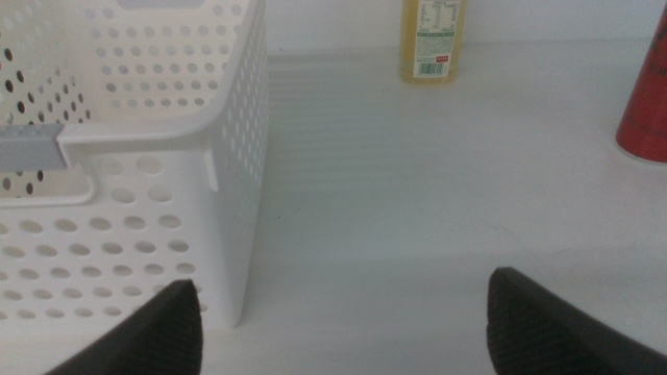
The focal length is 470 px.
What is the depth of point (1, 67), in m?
0.32
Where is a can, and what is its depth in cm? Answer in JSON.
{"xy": [646, 105], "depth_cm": 36.9}
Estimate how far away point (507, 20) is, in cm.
59.6
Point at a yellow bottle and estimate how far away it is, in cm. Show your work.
Location: (433, 47)
Opposite edges: (400, 42), (461, 42)
Span in pixels = 461 - 400 = 61 px
Real span ≈ 6.2 cm
Depth = focal length * real span / span in pixels = 470 * 6.2 / 61 = 47.8 cm
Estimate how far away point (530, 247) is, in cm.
31.8
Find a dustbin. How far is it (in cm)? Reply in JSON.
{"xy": [157, 135], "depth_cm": 17.6}
